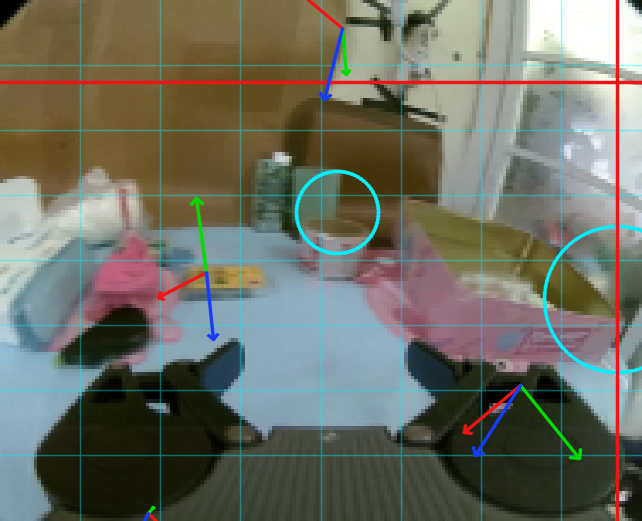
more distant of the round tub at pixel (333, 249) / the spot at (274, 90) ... spot at (274, 90)
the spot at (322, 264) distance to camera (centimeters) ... 34.0
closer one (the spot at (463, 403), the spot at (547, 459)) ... spot at (547, 459)
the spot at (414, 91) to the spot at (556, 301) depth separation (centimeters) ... 17.0
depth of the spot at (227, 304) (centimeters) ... 27.2
